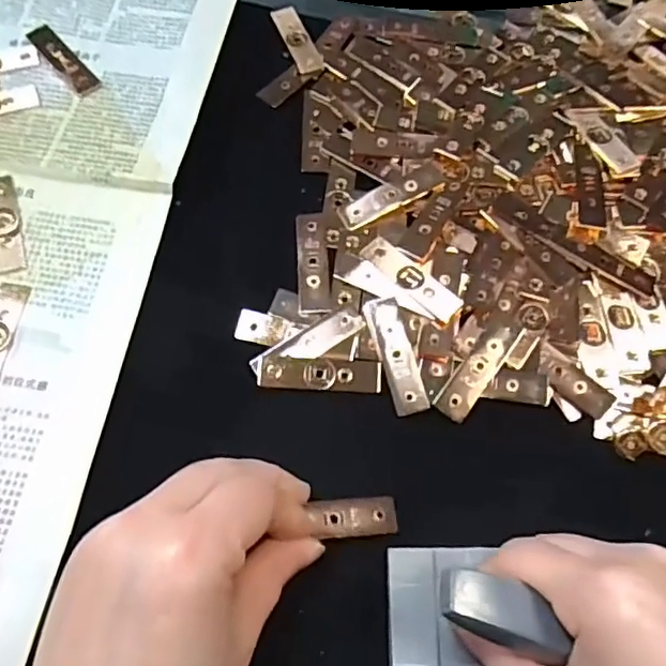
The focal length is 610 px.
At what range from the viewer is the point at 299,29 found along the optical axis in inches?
15.11

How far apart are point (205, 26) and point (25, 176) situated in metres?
0.15

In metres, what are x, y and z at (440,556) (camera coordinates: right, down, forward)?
(0.047, 0.098, 0.270)

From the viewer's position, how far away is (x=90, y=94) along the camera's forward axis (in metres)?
0.36

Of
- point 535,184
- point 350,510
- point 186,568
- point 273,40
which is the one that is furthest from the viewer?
point 273,40

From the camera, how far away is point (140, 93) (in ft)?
1.18

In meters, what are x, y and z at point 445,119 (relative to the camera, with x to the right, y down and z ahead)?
(0.066, -0.124, 0.355)

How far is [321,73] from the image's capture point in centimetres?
37.1

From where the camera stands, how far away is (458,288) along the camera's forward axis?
31.5 centimetres

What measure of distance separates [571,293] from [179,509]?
22.6cm

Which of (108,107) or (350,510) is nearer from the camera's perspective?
(350,510)

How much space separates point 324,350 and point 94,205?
148 mm

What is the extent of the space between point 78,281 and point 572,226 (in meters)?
0.26

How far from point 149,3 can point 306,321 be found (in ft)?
0.79

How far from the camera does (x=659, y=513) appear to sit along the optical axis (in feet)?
0.93

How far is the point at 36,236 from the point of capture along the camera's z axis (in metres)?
0.32

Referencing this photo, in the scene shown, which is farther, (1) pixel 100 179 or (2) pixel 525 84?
(2) pixel 525 84

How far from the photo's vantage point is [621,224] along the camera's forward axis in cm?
33.0

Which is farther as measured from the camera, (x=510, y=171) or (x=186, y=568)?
(x=510, y=171)

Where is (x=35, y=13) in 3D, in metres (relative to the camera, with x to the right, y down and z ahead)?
(-0.185, -0.199, 0.378)

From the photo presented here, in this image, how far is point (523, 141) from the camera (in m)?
0.35

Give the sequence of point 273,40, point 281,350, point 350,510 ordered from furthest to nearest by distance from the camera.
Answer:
point 273,40, point 281,350, point 350,510

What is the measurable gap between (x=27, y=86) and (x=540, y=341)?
1.066ft
